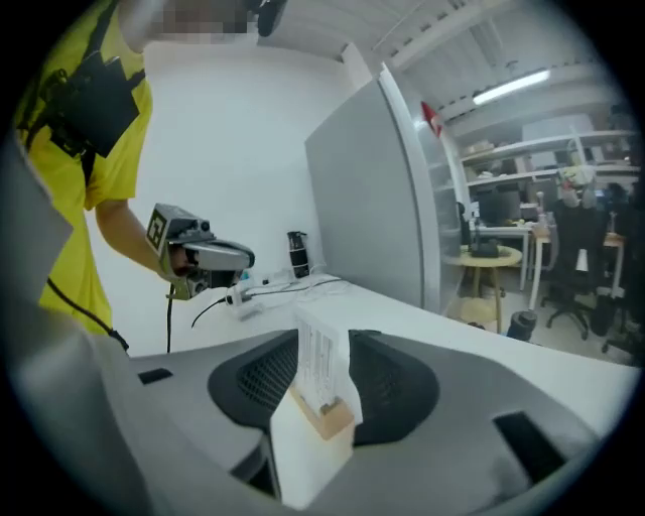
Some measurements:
> camera to the surface at (296, 275) distance pls
Report lengths in millimetres.
793 mm
> i need the depth for the surface at (397, 154)
Report lengths in millimetres.
370 mm
> As seen in the photo, which lies farther from the camera: the surface at (357, 169) or the surface at (330, 275)?
the surface at (330, 275)
> distance from camera to the surface at (250, 185)? Report lengths in millimetres.
712 mm
> Where along the depth axis is the surface at (239, 164), counting from the camera? Report lengths in millimetres.
678 mm
> What distance separates the surface at (436, 150) from the camera? Report lengths in millimetres.
404 mm
> distance the surface at (330, 275) and the surface at (357, 169)
Report lengths in millimetres.
475 mm
